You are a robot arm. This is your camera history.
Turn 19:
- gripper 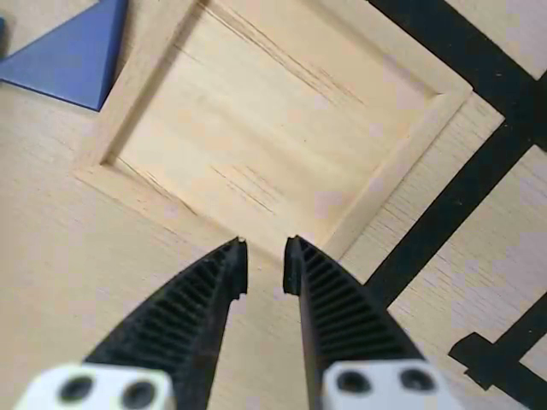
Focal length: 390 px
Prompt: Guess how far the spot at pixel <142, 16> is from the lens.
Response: The depth is 16 cm.

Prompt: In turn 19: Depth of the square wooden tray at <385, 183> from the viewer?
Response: I'd say 17 cm.

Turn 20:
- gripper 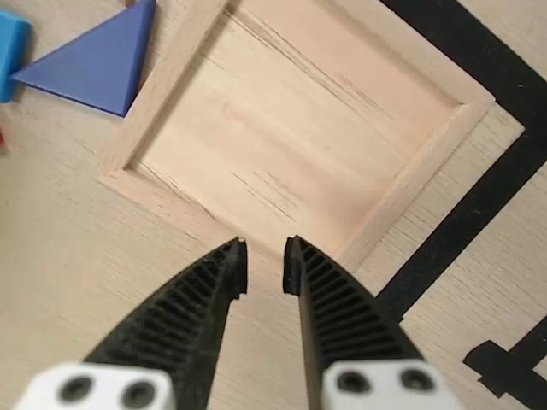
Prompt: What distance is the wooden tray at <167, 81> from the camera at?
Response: Looks like 16 cm.

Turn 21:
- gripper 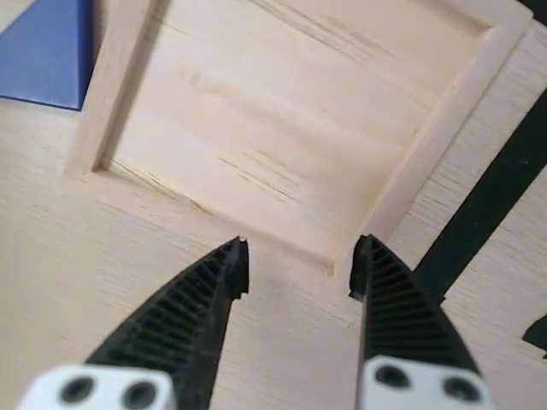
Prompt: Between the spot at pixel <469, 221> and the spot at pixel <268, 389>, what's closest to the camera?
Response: It looks like the spot at pixel <469, 221> is nearer.

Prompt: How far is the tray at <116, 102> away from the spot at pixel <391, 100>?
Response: Estimated: 10 cm.

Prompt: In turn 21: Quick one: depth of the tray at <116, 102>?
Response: Maybe 14 cm.

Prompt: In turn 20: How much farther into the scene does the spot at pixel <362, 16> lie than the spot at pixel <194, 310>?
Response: Around 6 cm deeper.

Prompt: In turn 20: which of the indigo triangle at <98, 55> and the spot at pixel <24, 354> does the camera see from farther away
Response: That's the spot at pixel <24, 354>.

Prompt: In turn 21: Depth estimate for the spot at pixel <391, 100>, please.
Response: That's 14 cm.

